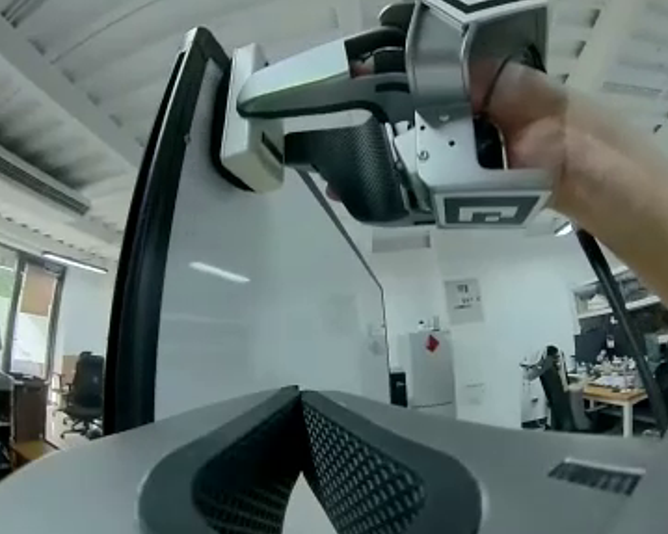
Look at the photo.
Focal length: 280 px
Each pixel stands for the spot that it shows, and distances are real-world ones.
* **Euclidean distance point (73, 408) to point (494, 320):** 604 cm
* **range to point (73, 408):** 279 cm
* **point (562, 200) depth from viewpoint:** 12 cm
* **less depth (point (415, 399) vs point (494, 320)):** point (415, 399)
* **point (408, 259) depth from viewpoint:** 431 cm
